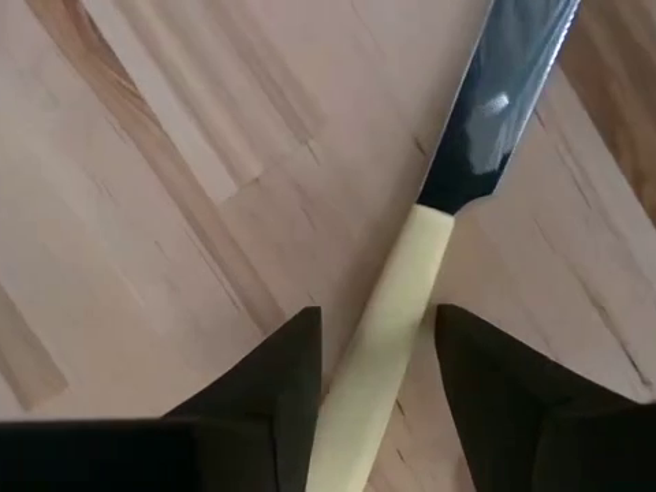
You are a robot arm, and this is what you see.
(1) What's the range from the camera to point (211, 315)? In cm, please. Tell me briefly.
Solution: About 13.1 cm from the camera.
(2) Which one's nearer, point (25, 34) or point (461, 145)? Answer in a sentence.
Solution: Point (461, 145) is nearer.
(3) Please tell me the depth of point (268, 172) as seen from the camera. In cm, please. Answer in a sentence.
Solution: The depth is 11.3 cm.
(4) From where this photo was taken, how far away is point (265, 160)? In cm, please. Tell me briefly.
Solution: Looks like 11.3 cm.
